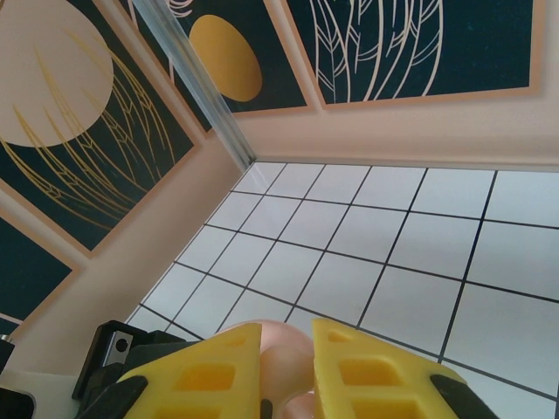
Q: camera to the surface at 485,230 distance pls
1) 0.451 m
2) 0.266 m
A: 1
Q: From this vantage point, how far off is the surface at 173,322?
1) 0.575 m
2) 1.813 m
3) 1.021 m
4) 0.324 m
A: 1
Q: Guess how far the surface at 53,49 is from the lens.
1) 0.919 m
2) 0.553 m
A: 2
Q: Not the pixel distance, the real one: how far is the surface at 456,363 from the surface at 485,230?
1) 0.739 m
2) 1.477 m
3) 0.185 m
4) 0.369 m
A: 3
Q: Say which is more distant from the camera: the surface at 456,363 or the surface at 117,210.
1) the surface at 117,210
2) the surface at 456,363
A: 1
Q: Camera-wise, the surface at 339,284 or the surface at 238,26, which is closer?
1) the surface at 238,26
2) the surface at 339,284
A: 2
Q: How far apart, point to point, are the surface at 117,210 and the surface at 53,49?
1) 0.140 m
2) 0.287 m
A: 2
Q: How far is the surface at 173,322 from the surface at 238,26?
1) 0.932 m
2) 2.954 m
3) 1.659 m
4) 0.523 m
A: 4
